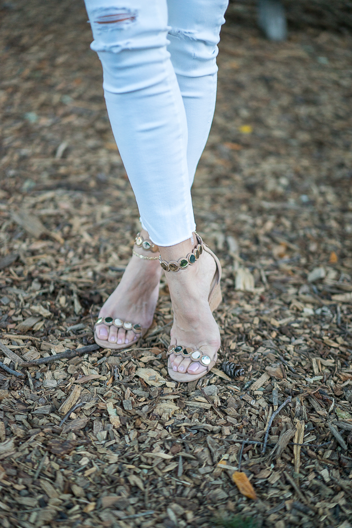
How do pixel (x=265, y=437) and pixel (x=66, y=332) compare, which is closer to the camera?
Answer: Pixel (x=265, y=437).
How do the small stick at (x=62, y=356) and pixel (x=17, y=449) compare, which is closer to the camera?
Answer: Pixel (x=17, y=449).
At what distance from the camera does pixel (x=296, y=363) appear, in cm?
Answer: About 104.2 cm.
